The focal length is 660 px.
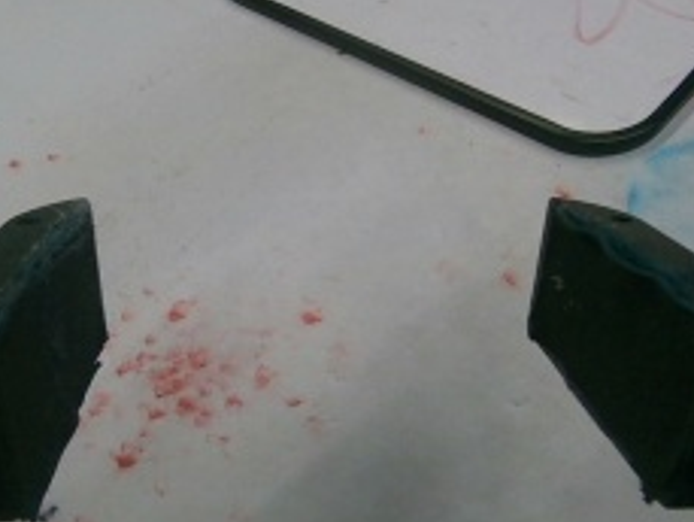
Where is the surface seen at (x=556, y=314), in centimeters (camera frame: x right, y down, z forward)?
(3.3, 0.9, 10.7)

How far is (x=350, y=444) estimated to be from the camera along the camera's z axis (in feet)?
0.433

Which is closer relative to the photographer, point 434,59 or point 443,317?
point 443,317

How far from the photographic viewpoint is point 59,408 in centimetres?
8.7

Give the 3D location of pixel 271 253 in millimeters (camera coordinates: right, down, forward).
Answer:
(-19, -2, 163)

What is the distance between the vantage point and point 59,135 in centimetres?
19.9

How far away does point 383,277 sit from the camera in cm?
15.6

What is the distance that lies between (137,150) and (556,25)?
0.417ft

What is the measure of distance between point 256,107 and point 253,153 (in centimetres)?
1.9

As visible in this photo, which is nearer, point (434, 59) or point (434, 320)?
point (434, 320)

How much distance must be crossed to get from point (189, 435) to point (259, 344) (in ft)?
0.083

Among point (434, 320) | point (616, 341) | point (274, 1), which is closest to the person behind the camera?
point (616, 341)

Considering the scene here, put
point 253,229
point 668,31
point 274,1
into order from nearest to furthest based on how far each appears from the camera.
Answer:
point 253,229 → point 668,31 → point 274,1

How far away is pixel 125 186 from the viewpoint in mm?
183

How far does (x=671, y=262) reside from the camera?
89mm

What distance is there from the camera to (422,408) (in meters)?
0.136

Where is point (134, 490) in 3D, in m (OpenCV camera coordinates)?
(-0.044, 0.047, 0.129)

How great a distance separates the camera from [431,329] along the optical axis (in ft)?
0.480

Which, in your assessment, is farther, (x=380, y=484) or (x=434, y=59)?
(x=434, y=59)

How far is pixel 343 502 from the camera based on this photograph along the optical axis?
0.125 metres

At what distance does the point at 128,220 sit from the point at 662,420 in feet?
0.449

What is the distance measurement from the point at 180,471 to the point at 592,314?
8.5cm
